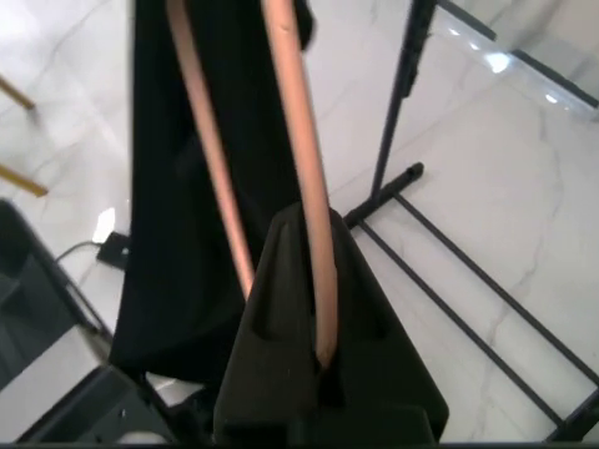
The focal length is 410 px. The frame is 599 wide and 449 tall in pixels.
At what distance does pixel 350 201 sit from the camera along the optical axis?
4.078 ft

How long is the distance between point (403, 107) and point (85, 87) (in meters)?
1.161

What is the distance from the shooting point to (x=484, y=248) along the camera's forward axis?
1.164 meters

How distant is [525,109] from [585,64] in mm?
203

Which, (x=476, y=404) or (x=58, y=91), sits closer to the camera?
(x=476, y=404)

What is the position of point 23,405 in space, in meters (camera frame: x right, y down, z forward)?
(-0.263, 0.173, 0.363)

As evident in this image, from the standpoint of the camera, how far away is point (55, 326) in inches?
15.43

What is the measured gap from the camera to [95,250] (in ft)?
3.888

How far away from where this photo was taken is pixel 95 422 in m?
0.373

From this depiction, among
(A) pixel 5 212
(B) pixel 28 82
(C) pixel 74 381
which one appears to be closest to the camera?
(C) pixel 74 381

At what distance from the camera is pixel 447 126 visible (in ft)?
4.435

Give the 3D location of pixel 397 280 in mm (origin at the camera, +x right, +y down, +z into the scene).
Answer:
(264, 151, 1129)

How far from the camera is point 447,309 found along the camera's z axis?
3.559 feet

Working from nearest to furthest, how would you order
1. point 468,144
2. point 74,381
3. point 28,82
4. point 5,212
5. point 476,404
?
point 74,381, point 5,212, point 476,404, point 468,144, point 28,82

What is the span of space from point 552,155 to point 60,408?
141.1 centimetres

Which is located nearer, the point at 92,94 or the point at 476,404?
the point at 476,404

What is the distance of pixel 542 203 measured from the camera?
1218 millimetres

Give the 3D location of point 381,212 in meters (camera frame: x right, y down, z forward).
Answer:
(0.238, -0.035, 1.221)

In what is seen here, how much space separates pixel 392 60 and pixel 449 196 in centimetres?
57.3

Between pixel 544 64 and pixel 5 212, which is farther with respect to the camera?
pixel 544 64

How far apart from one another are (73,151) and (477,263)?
1.334m

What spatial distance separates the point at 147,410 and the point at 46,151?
1.304 metres

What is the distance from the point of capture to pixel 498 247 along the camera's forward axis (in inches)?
45.83
